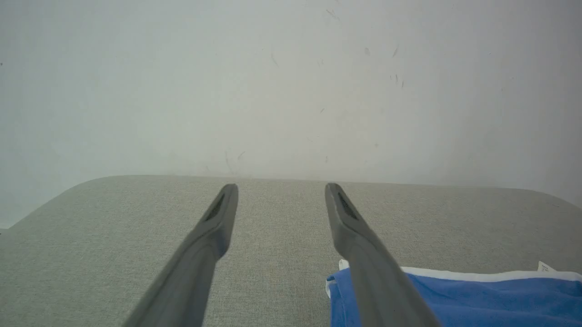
I need the depth offset of pixel (199, 186) relative to pixel (406, 245), please.
Answer: 12.7 centimetres.
I need the depth offset of pixel (219, 87) relative to pixel (378, 287), please.
Answer: 45.3 centimetres.
Please tell me the depth of pixel (154, 23) as seen from the camera.
Answer: 45.3 centimetres.
Give an estimate of the distance between pixel (154, 23) and pixel (516, 82).
Answer: 83.2 centimetres.
Could you tell me how far apart pixel (378, 287) and pixel (193, 12) really are?
Answer: 57.2 centimetres.
